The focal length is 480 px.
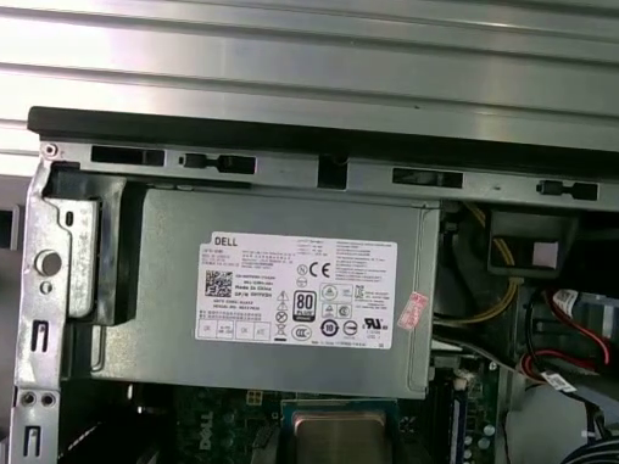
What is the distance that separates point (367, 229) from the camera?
19.1 cm

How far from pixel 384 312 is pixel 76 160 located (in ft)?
0.429

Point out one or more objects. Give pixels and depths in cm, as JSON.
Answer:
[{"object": "cpu", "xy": [339, 460], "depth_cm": 14.7}, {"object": "grey power-supply box", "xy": [277, 289], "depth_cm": 18.9}]

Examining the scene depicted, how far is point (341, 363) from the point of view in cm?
18.9

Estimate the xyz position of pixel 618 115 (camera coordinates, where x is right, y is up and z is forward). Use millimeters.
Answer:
(230, 87, 358)

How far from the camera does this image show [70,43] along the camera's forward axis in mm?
349

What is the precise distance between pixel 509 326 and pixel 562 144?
14.1 centimetres

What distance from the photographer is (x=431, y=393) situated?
1.066 ft

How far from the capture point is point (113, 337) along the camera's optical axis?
0.186 m

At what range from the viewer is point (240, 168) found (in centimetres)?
18.1

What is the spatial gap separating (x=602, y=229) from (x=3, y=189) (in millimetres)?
385

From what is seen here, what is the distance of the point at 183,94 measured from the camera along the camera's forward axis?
35.0 cm

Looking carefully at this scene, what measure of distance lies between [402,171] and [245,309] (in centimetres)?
8.1

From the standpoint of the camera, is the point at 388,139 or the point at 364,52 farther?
the point at 364,52

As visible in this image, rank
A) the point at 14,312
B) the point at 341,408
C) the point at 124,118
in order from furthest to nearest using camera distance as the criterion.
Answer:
the point at 14,312
the point at 124,118
the point at 341,408

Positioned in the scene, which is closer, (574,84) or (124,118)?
(124,118)

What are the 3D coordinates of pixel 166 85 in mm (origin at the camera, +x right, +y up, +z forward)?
(-103, 104, 350)

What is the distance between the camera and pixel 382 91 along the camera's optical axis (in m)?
0.355
